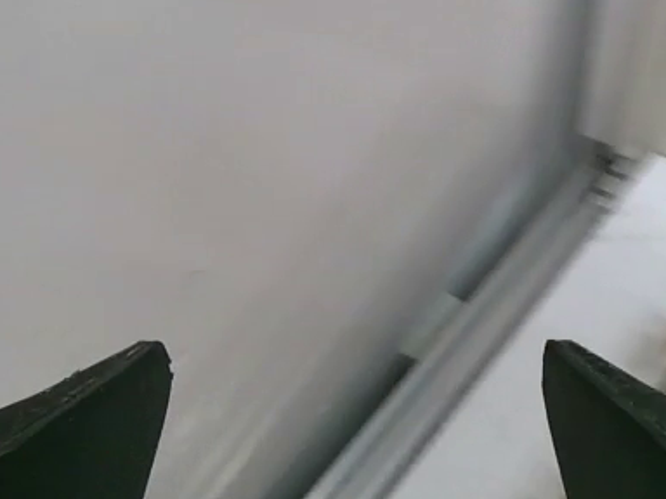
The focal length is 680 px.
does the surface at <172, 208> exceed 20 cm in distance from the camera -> yes
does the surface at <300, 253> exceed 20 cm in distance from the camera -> yes
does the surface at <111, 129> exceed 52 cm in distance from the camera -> no
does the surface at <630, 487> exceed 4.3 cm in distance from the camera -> yes
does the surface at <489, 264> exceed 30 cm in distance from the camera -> yes
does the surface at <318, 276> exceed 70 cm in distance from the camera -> no
